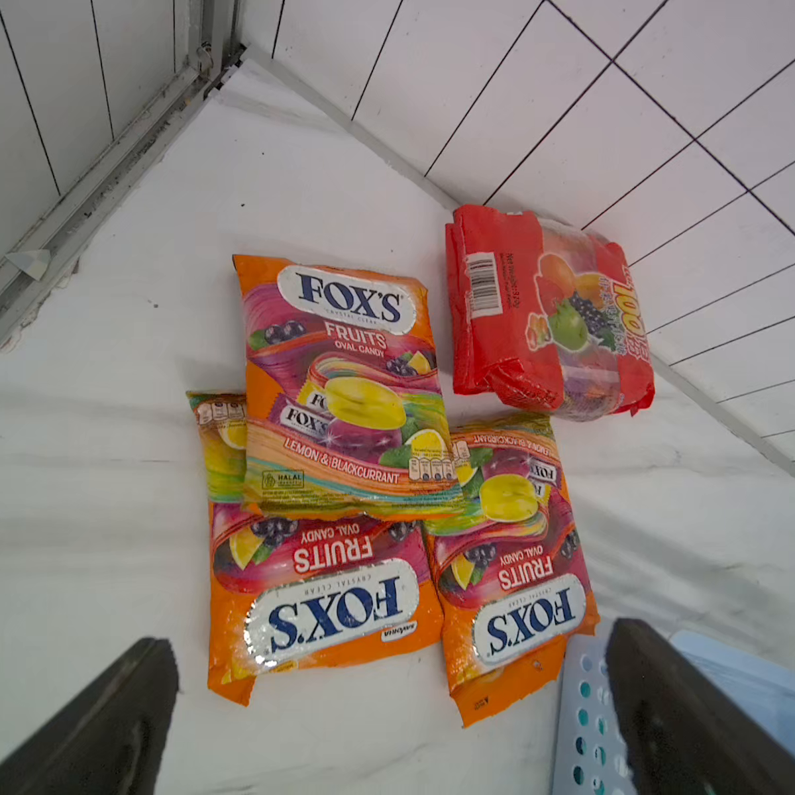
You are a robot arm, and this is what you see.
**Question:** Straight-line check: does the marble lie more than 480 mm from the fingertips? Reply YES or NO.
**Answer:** NO

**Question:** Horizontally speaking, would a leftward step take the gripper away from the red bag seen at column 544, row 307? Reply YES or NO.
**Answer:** YES

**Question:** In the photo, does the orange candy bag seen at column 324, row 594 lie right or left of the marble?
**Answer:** right

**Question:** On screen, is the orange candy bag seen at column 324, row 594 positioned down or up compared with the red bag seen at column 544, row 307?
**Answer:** down

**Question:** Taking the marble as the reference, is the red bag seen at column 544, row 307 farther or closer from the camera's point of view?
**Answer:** farther

